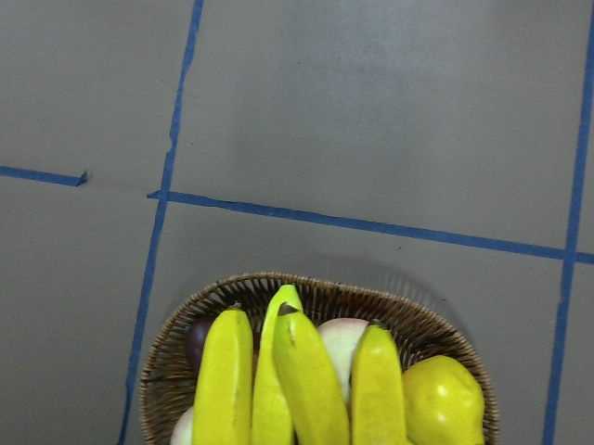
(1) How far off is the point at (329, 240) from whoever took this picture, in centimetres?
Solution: 42.3 centimetres
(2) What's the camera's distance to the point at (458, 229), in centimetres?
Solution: 41.5 centimetres
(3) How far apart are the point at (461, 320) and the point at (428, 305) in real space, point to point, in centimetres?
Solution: 3.4 centimetres
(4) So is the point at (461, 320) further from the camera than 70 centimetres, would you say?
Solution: no
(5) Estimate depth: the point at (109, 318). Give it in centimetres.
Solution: 43.4 centimetres
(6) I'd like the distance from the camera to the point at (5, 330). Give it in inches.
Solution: 17.4 inches
